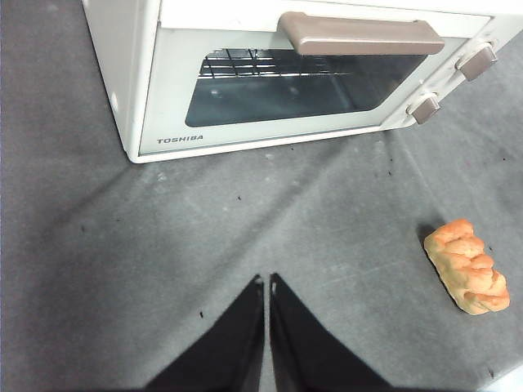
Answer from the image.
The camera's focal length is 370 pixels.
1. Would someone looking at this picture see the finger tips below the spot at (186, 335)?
no
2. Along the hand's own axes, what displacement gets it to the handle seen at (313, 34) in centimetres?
3 right, then 8 up, then 13 forward
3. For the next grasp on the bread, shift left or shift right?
right
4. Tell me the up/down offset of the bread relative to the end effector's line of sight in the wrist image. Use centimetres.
15 down
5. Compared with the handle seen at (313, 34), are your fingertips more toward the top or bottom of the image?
bottom
